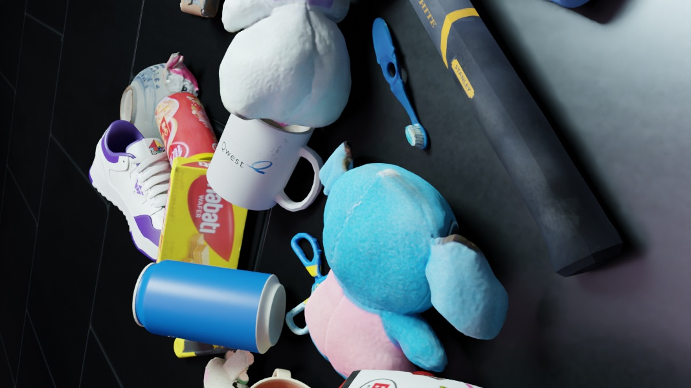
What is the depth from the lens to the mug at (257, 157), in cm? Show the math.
Edges: (210, 163), (323, 163)
Physical size across the line of sight ≈ 11.6 cm
Apparent size = 323 − 210 = 113 px
Focal length ≈ 590 px
Depth = focal length × physical size / apparent size = 590 × 11.6 / 113 = 60.6 cm
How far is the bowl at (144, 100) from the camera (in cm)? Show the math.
Edges: (161, 63), (144, 137)
Physical size across the line of sight ≈ 11.8 cm
Apparent size = √((161 − 144)² + (137 − 63)²) = 76 px
Depth = focal length × physical size / apparent size = 590 × 11.8 / 76 = 91.6 cm
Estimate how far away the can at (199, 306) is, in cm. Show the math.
Edges: (134, 288), (284, 315)
Physical size across the line of sight ≈ 15.9 cm
Apparent size = √((284 − 134)² + (315 − 288)²) = 152 px
Depth = focal length × physical size / apparent size = 590 × 15.9 / 152 = 61.7 cm
